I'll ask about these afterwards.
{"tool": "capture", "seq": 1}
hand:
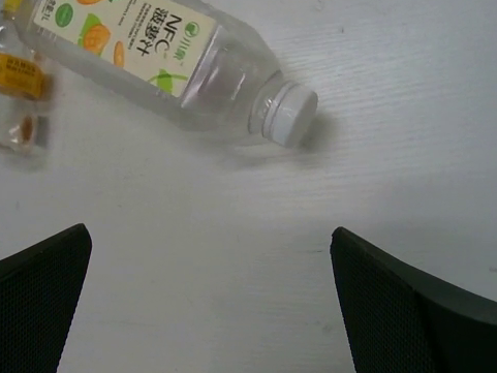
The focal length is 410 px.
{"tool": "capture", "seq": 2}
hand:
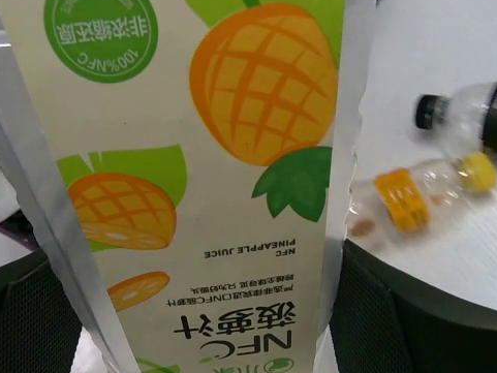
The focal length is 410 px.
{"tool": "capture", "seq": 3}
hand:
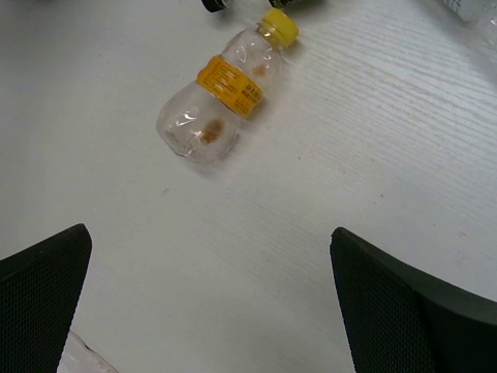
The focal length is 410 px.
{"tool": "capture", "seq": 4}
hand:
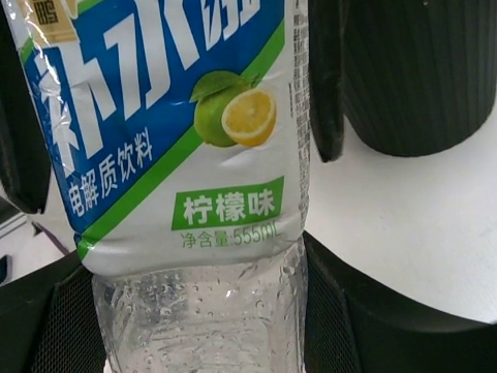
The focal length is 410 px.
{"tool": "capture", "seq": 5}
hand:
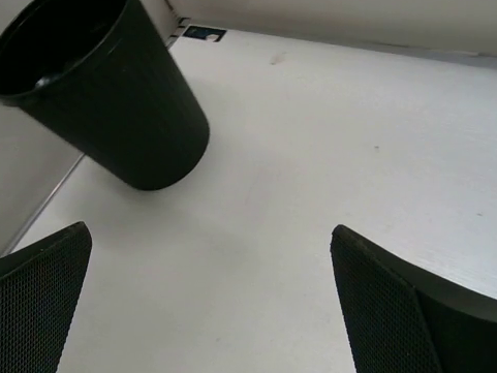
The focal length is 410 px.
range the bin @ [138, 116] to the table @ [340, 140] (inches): 11.2
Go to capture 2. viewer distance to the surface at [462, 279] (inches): 13.6
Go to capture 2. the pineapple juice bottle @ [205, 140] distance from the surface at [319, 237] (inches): 1.5
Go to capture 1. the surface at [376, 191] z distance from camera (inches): 11.0
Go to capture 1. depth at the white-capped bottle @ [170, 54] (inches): 9.6
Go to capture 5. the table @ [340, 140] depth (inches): 23.3
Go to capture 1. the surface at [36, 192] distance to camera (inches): 15.2
